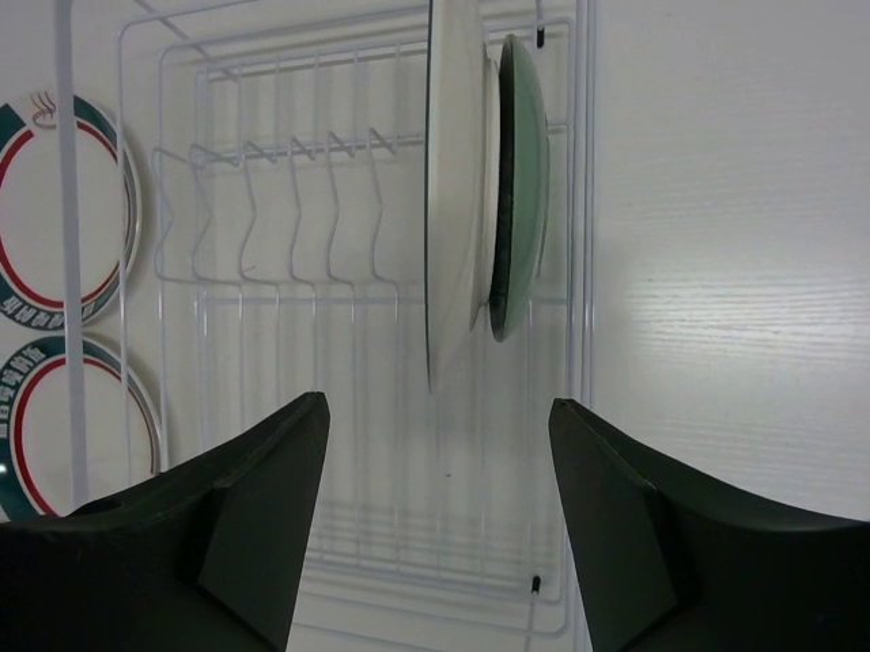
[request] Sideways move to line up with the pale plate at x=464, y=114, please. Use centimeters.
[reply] 1.0 right
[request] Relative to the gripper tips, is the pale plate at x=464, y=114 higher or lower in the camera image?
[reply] higher
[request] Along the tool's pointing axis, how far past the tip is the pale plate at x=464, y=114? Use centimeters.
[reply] 8.5
